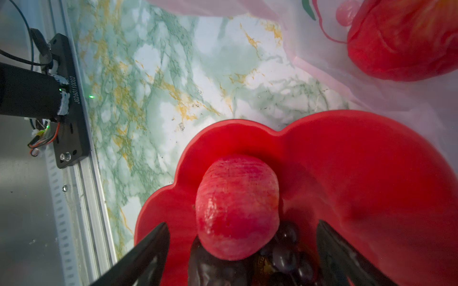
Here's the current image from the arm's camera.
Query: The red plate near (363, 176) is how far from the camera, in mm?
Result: Approximately 101 millimeters.
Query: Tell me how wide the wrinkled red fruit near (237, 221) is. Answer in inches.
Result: I'd estimate 2.0 inches.
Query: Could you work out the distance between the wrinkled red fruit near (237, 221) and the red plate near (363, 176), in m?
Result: approx 0.082 meters
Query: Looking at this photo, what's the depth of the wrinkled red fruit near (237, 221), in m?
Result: I'd estimate 0.086 meters.
